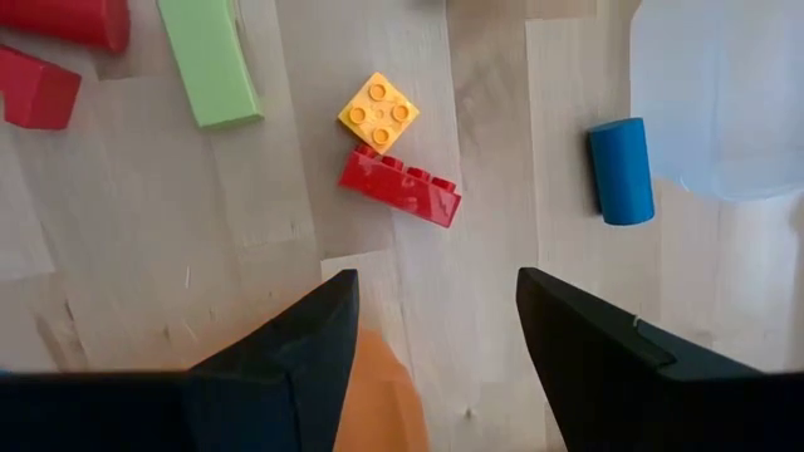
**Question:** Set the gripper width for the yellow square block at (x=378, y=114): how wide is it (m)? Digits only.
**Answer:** 0.032

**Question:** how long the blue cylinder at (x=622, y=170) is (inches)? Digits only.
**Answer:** 2.5

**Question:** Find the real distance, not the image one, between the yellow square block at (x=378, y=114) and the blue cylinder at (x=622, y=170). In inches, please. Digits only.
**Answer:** 5.9

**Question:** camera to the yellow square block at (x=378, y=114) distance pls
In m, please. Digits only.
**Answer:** 0.219

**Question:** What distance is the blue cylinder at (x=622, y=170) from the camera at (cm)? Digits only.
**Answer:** 24.3

